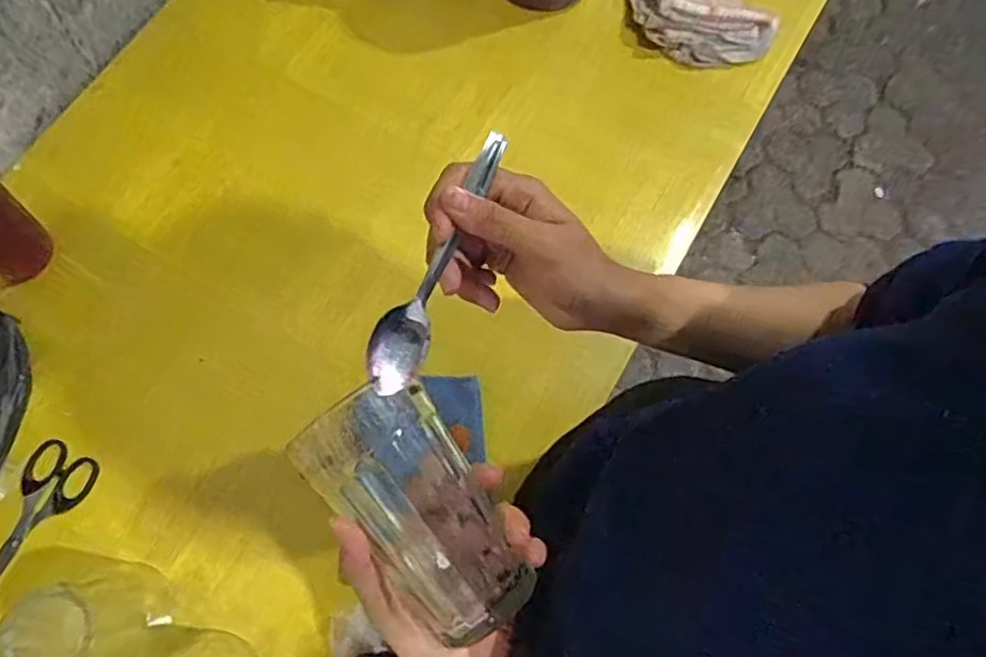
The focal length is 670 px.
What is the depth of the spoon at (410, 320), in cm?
32.5
